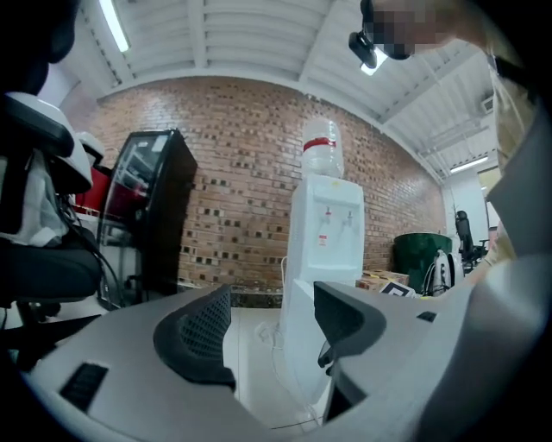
Query: Point (383, 230) is how far from the dispenser at pixel (326, 229)? Roughly is fine.
Result: approximately 130 cm
Query: What's farther from the viewpoint: the dispenser at pixel (326, 229) or point (383, 230)?
Result: point (383, 230)
Query: Now find how far point (373, 129) is from point (260, 236). Roughly is fine.
Result: approximately 237 cm
